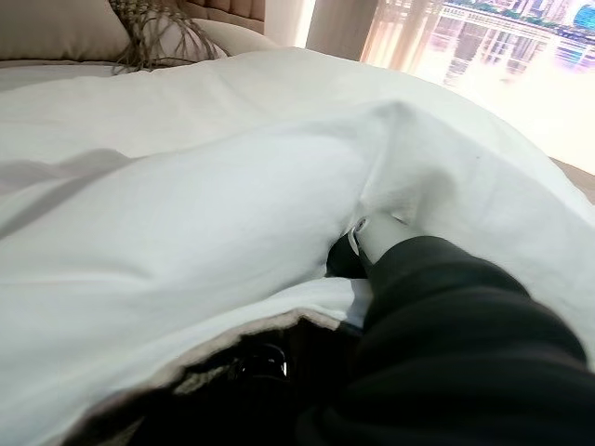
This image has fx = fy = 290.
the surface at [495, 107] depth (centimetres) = 248
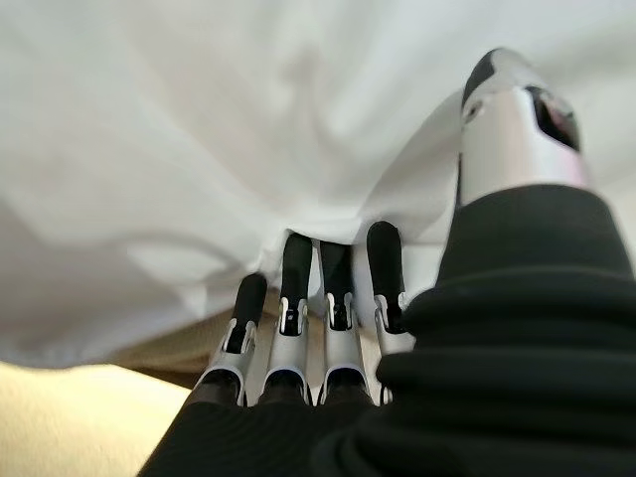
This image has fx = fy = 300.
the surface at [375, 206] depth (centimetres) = 12
